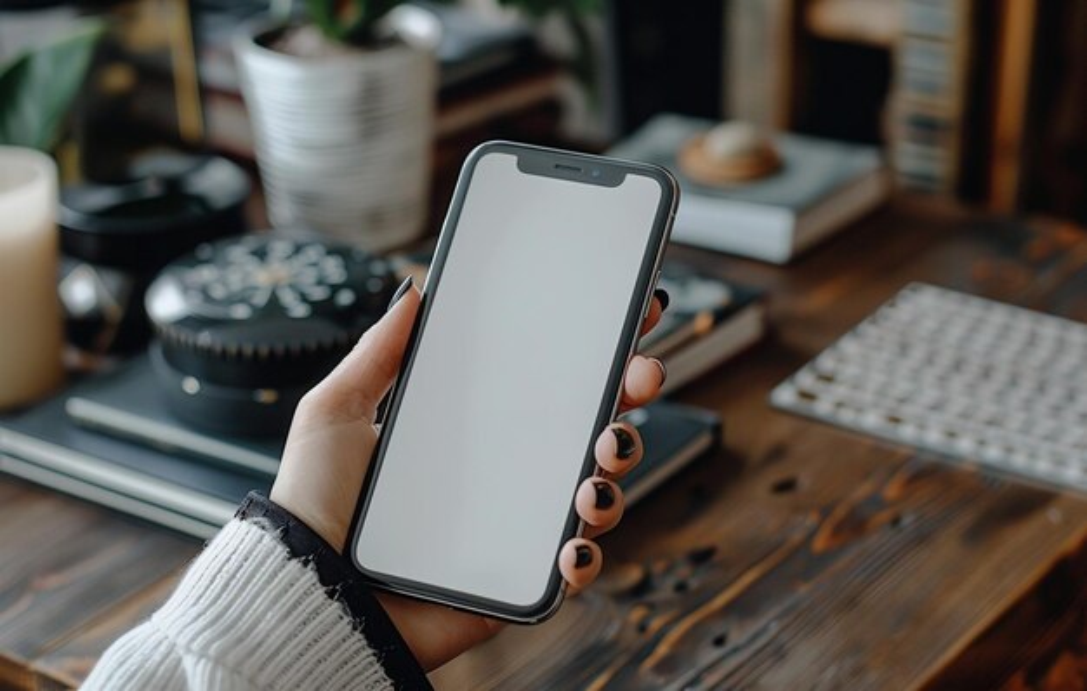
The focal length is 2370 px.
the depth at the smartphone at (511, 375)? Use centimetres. 72
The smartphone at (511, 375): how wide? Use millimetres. 66
